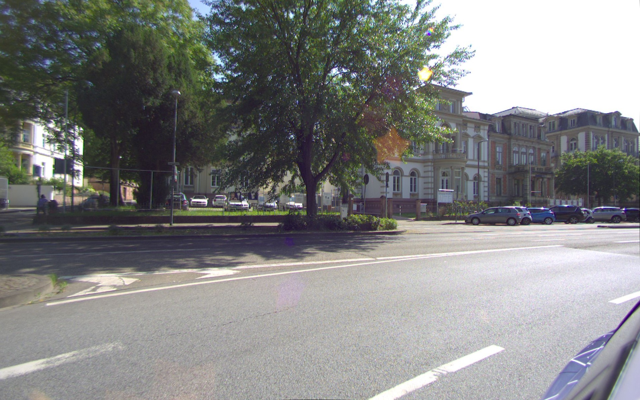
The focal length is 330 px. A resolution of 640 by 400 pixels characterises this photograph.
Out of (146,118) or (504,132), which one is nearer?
(146,118)

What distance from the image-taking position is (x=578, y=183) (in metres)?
48.9

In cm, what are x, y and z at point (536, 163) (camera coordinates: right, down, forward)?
(3174, -450, 4754)

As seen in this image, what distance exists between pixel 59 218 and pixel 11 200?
30511 millimetres

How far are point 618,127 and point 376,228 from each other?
2666 inches

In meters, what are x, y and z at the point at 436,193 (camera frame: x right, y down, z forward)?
(13.75, -0.34, 37.73)

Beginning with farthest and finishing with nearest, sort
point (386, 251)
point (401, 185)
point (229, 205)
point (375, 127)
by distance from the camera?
point (401, 185)
point (229, 205)
point (375, 127)
point (386, 251)

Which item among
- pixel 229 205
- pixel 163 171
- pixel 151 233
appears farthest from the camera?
pixel 229 205

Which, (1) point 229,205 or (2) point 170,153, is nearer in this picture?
(2) point 170,153

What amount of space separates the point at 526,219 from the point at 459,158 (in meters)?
10.9

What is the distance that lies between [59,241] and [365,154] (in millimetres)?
14314

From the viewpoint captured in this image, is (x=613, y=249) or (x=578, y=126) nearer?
(x=613, y=249)

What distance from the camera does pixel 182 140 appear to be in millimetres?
21953

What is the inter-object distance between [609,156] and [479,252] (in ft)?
177

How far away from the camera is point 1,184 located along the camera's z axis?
117 feet

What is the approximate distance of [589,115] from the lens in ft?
192

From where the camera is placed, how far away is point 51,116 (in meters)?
29.5

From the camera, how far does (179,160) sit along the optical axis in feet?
76.9

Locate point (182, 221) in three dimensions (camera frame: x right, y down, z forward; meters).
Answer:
(-8.47, 1.54, 21.08)

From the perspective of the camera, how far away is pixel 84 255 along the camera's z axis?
8.70 metres

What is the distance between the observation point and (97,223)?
19.0m

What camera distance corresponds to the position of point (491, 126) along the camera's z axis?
145ft

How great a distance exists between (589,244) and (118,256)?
14.6 m
